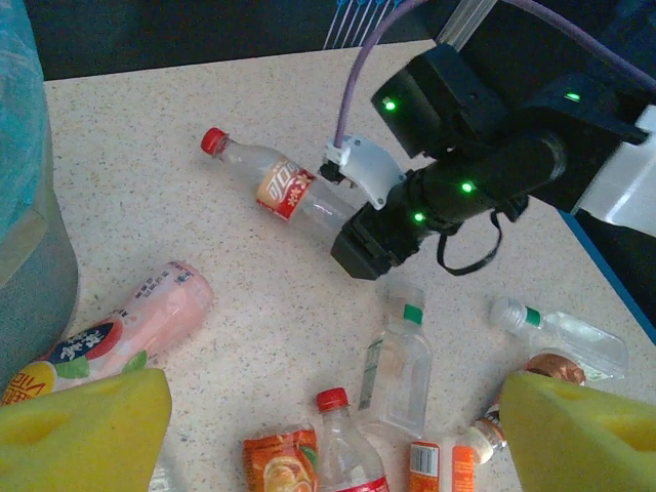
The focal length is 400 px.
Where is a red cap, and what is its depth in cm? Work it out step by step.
Position in the image: (333, 399)
Endpoints: (316, 403), (345, 395)
Size in the image = √((345 − 316)² + (403 − 395)²) = 30 px
True size ≈ 2.8 cm
Distance = focal length × true size / size in the image = 400 × 2.8 / 30 = 37.3 cm
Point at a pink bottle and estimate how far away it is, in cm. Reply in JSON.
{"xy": [165, 308], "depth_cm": 33.8}
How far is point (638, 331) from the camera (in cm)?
60.9
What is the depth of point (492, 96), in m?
0.285
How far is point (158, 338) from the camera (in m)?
0.333
